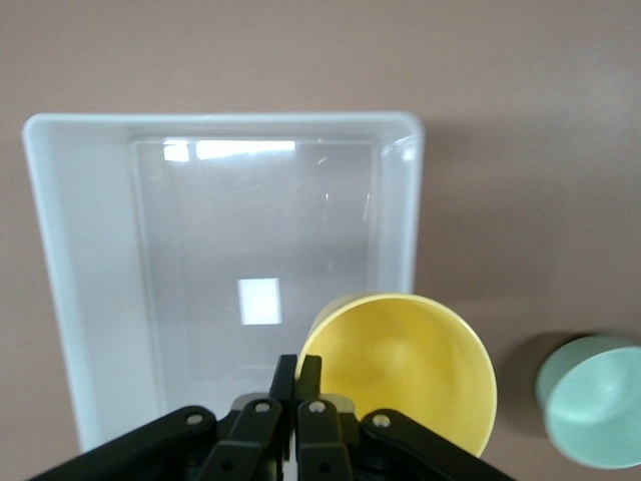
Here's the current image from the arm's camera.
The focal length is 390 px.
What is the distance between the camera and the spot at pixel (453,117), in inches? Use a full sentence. The z-distance from the camera to the spot at pixel (453,117) is 12.6 in.
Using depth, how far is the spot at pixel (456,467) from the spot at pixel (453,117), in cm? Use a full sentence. The distance of the spot at pixel (456,467) from the spot at pixel (453,117) is about 28.9 cm.
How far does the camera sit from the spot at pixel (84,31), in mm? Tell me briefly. The spot at pixel (84,31) sits 313 mm from the camera.
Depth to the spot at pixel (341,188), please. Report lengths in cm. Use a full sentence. From the lens, the spot at pixel (341,188) is about 33.8 cm away.
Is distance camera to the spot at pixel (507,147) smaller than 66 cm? yes
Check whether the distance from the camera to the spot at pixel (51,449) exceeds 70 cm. no
